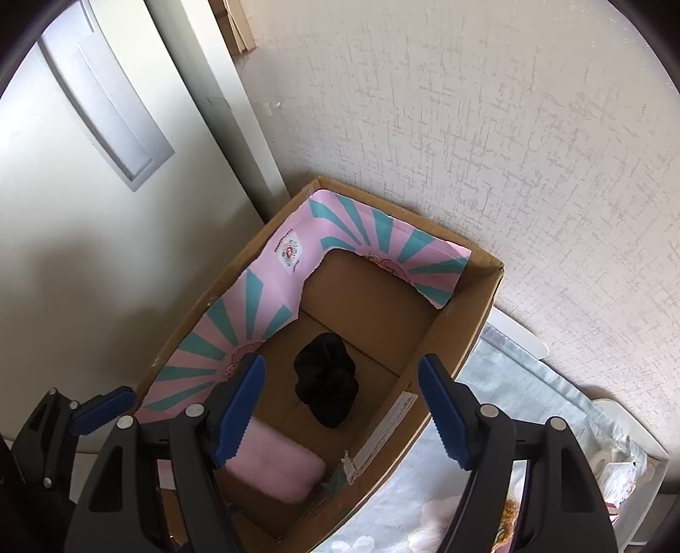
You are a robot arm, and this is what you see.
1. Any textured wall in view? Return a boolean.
True
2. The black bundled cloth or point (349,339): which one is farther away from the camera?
point (349,339)
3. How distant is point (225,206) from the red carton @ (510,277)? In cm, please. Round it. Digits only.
Not in the image
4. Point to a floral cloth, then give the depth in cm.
(502,383), 19 centimeters
